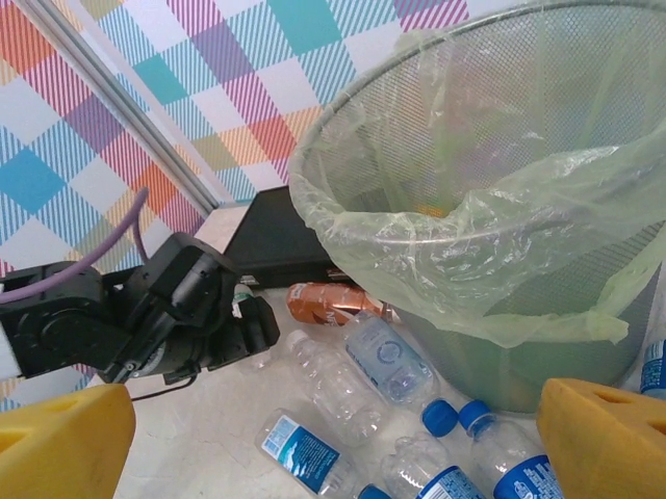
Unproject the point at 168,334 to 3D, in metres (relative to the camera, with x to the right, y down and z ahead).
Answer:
(-0.133, 0.069, 0.339)

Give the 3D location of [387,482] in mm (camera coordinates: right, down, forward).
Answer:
(54, 210, 367)

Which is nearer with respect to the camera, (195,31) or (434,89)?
(434,89)

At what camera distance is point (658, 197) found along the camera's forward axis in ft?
0.572

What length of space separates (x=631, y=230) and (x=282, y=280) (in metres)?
0.512

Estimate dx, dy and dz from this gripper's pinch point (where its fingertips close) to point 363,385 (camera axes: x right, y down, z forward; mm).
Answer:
(38, 116, 365)

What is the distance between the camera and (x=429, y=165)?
43.2 centimetres

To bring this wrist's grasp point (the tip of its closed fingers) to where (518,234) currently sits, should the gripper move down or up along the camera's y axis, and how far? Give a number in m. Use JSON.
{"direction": "up", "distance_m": 0.042}

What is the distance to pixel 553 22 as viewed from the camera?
320mm

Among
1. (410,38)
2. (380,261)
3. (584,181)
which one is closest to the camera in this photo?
(584,181)

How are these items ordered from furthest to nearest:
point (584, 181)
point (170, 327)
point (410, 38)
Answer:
point (410, 38), point (170, 327), point (584, 181)

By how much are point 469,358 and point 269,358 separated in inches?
13.09

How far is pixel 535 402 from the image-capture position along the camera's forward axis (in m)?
0.351

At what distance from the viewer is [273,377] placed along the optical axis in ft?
1.825

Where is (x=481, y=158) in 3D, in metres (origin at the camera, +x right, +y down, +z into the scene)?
(0.162, -0.098, 0.430)

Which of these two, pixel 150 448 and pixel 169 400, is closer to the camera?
pixel 150 448

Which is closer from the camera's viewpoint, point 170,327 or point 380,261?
point 380,261

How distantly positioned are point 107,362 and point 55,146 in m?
0.615

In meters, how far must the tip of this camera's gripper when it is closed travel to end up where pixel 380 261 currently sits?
0.127

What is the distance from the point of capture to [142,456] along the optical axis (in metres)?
0.564

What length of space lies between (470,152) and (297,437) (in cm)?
34.6

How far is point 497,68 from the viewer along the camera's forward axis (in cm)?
36.4

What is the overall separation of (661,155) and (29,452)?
21.9cm

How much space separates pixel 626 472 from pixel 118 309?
34.3 centimetres

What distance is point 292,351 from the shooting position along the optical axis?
0.531m

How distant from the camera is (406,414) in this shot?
441 mm

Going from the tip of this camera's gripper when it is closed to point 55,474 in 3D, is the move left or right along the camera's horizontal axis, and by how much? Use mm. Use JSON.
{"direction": "left", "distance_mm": 48}
